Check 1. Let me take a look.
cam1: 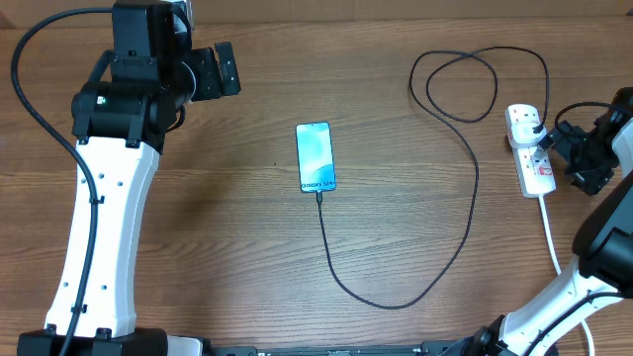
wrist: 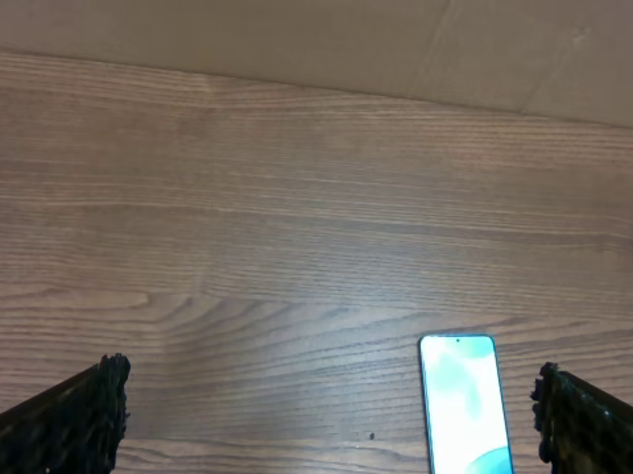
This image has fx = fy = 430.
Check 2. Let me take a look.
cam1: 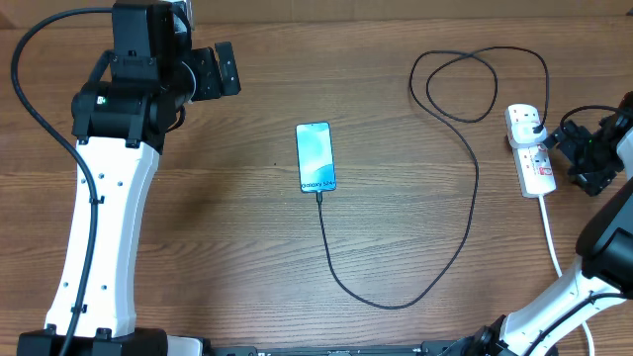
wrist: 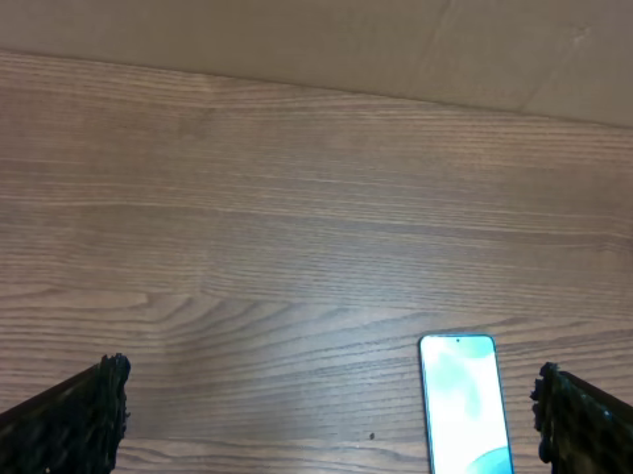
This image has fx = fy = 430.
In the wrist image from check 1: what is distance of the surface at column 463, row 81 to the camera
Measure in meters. 0.481 m.
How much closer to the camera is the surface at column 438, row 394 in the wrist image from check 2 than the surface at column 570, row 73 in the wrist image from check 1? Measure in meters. 0.066 m.
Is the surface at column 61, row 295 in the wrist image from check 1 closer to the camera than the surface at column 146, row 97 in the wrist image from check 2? Yes.
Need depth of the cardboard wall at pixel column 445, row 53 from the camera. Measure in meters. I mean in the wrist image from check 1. 0.444 m.
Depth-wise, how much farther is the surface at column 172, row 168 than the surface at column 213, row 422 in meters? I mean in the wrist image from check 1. 0.077 m.
